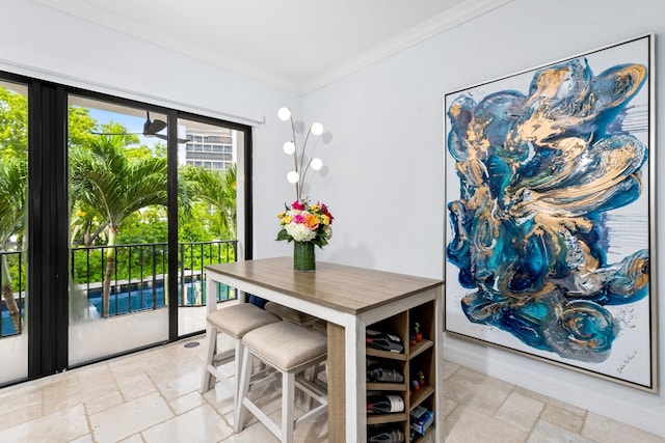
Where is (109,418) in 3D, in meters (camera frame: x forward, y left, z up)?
(1.74, 1.25, -1.11)

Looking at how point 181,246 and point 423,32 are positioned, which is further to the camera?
point 181,246

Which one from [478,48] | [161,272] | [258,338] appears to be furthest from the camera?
[161,272]

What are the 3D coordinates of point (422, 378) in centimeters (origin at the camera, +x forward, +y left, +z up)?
(159, -46, -81)

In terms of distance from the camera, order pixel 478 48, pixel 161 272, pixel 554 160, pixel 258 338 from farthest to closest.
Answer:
pixel 161 272 → pixel 478 48 → pixel 554 160 → pixel 258 338

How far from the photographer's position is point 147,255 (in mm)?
2758

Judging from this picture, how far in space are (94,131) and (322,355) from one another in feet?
7.99

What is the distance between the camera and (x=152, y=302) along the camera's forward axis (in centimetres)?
283

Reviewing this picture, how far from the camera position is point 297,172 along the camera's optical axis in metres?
3.60

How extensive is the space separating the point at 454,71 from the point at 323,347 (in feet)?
7.17

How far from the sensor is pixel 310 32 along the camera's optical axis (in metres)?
2.58

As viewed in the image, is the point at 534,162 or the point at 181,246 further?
the point at 181,246

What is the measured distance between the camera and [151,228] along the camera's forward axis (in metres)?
2.71

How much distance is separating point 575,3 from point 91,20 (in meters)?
3.21

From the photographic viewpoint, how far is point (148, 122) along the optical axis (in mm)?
2680

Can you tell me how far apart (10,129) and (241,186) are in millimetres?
1761

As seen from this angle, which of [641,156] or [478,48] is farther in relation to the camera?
[478,48]

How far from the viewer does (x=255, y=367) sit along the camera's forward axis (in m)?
2.29

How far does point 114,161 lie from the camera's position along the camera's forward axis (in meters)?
2.52

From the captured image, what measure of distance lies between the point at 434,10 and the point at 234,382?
113 inches

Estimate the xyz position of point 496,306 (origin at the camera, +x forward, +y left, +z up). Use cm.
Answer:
(213, -112, -59)

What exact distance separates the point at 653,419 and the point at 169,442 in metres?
2.52

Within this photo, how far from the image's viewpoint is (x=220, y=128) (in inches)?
126
